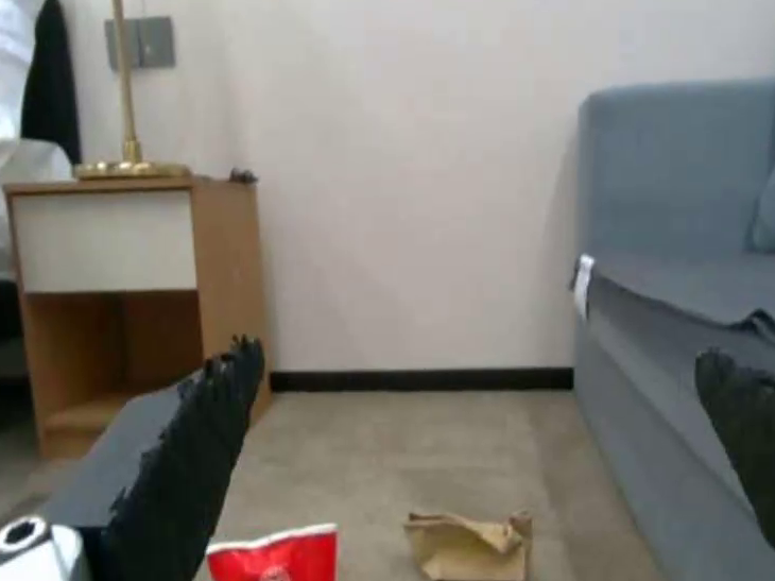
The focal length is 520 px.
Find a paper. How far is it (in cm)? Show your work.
Location: (458, 548)
Endpoints: (412, 548), (530, 548)
Apparent size = 530 − 412 = 118 px
Real size ≈ 17.0 cm
Distance = focal length × real size / apparent size = 520 × 17.0 / 118 = 74.9 cm
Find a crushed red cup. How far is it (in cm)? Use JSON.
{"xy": [274, 580], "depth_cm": 66.5}
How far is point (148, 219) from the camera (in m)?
1.022
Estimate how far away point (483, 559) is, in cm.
73.1
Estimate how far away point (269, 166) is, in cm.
139.4
